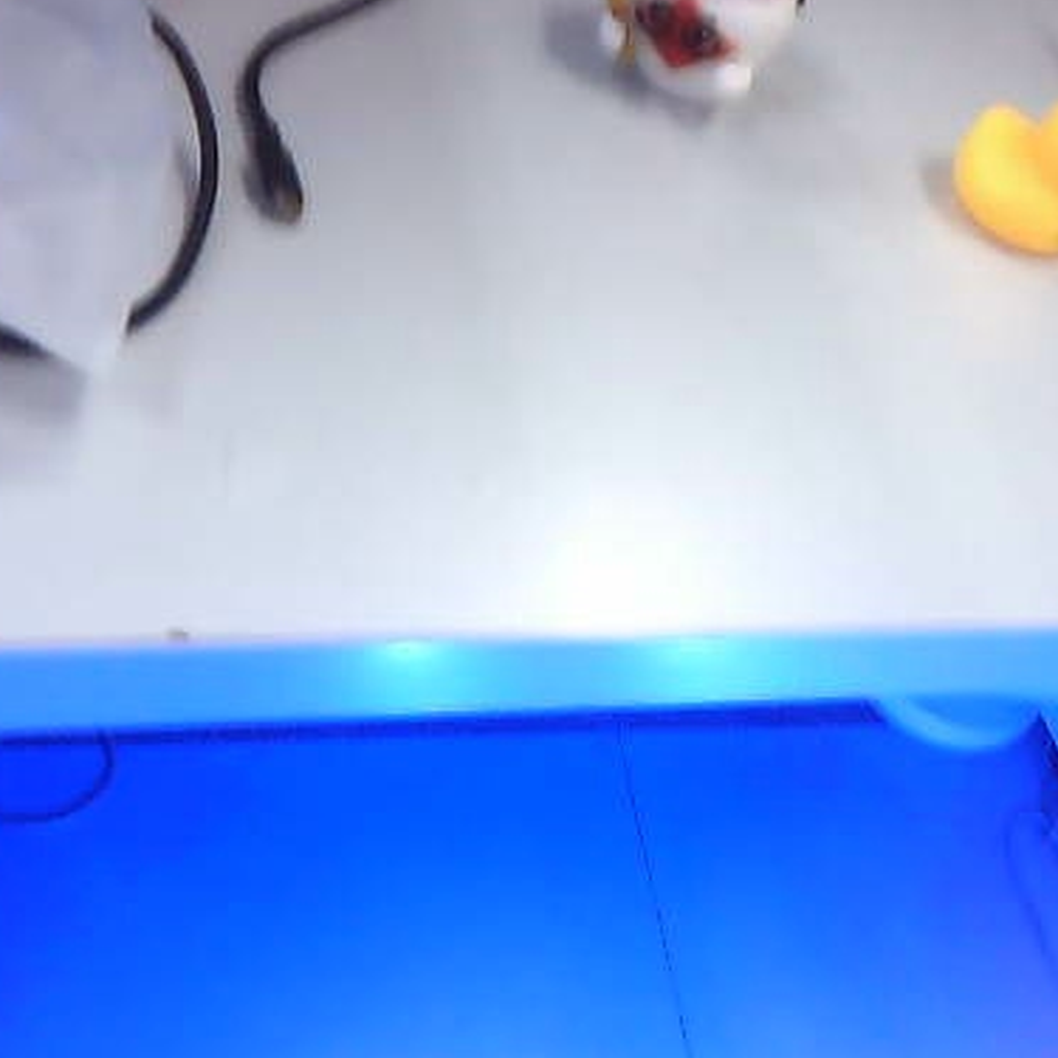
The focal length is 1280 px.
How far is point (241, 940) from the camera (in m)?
0.89
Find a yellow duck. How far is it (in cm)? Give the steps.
Location: (1036, 179)
Edge pixels: (1045, 117), (1045, 252)
Size in pixels = 252 - 117 = 135 px
Real size: about 3.9 cm
Depth = focal length * real size / size in pixels = 1280 * 3.9 / 135 = 37.0 cm
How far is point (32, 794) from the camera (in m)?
0.92
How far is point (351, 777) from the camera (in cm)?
99.4
